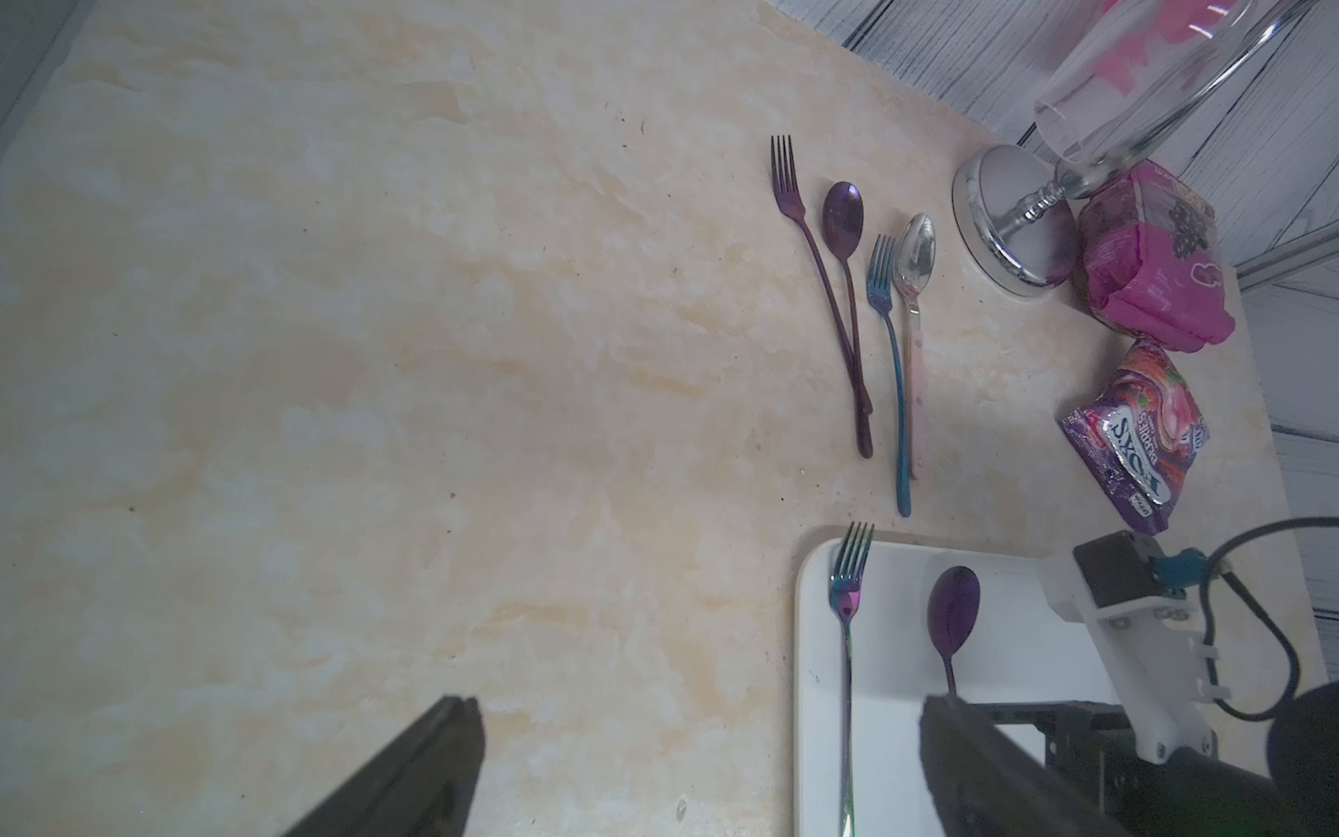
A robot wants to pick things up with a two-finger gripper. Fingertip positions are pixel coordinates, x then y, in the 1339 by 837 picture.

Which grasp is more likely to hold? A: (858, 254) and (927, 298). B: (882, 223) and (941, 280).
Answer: B

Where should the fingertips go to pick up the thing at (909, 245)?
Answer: [[884, 240], [935, 275]]

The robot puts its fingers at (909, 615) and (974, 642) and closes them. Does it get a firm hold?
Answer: Yes

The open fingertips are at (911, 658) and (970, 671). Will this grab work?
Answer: No

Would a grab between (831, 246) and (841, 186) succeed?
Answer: No

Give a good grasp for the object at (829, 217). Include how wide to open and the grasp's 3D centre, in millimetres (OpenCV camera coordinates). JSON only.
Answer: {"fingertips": [[809, 213], [865, 232]], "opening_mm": 54, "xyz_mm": [126, -154, 368]}

